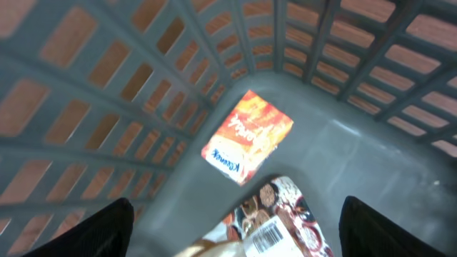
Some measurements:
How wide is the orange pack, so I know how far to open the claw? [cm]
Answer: 5 centimeters.
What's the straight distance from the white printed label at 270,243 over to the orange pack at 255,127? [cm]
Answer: 10 centimeters.
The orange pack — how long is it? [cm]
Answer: 7 centimeters.
